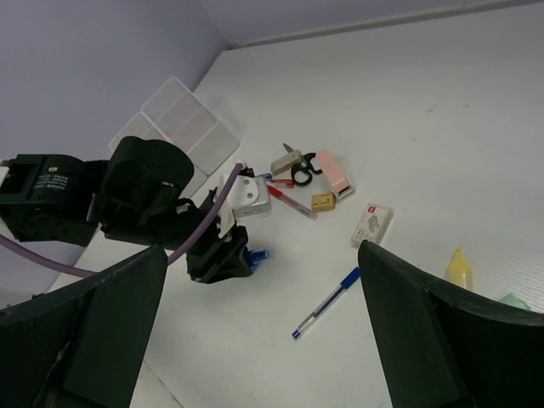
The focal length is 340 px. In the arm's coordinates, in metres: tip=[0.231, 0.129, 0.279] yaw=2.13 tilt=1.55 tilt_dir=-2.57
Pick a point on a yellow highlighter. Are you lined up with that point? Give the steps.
Yellow highlighter: at (457, 272)
Where the gripper would land if lowered straight down: (408, 368)
Gap right in the picture ≈ 0.071 m
Gap up in the picture ≈ 0.074 m
Picture right, in the arm's axes = (cos(yaw), sin(yaw)) = (cos(2.13), sin(2.13)) = (-0.531, 0.848)
Picture up, in the arm's axes = (-sin(yaw), cos(yaw)) = (-0.848, -0.531)
Move = gap right · picture right + gap up · picture up = 0.071 · (-0.531, 0.848) + 0.074 · (-0.848, -0.531) = (-0.100, 0.021) m
Target = tip + move = (0.231, 0.129) + (-0.100, 0.021) = (0.131, 0.150) m
Distance to move = √((-0.100)² + 0.021²) = 0.102 m
Lined up (within 0.02 m)? 0.102 ≥ 0.02, so no
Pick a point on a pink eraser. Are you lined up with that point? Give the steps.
Pink eraser: at (341, 184)
Where the gripper would land if lowered straight down: (408, 368)
Gap right in the picture ≈ -0.022 m
Gap up in the picture ≈ 0.220 m
Picture right, in the arm's axes = (cos(yaw), sin(yaw)) = (cos(2.13), sin(2.13)) = (-0.531, 0.848)
Picture up, in the arm's axes = (-sin(yaw), cos(yaw)) = (-0.848, -0.531)
Move = gap right · picture right + gap up · picture up = -0.022 · (-0.531, 0.848) + 0.220 · (-0.848, -0.531) = (-0.175, -0.135) m
Target = tip + move = (0.231, 0.129) + (-0.175, -0.135) = (0.056, -0.006) m
Distance to move = √((-0.175)² + (-0.135)²) = 0.221 m
Lined up (within 0.02 m)? 0.221 ≥ 0.02, so no
